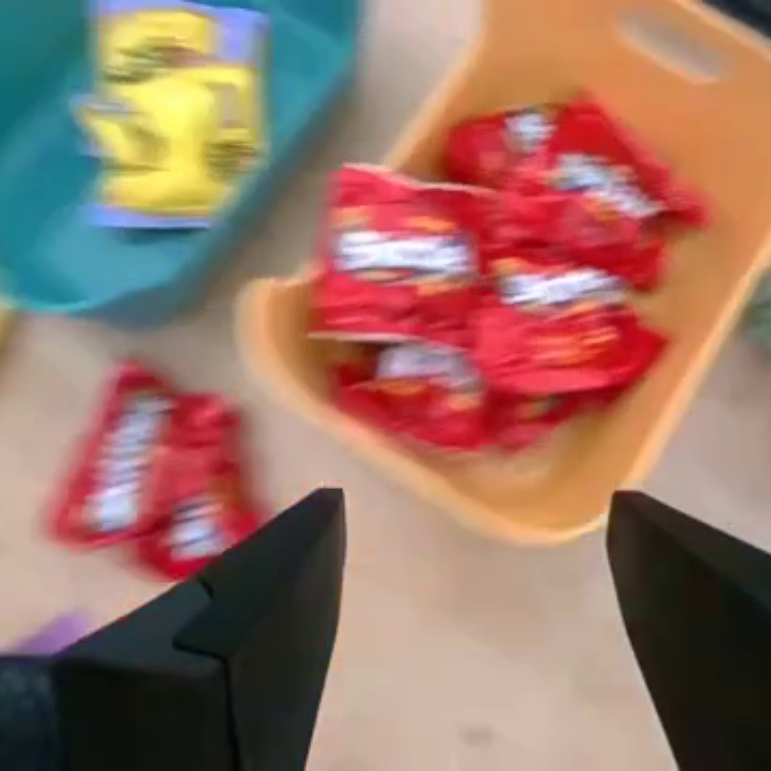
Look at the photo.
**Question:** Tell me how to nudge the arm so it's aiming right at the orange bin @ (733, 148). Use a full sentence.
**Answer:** In the plane perpendicular to the gripper's axis, the tool must move to align with the orange bin by 124 mm to the right and 49 mm up.

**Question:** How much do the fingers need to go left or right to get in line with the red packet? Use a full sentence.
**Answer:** Measured sideways from the fingers, the position of the red packet is 118 mm to the left.

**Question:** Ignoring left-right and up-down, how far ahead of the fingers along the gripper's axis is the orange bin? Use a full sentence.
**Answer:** The forward offset of the orange bin from the gripper's fingertips along the approach axis is 208 mm.

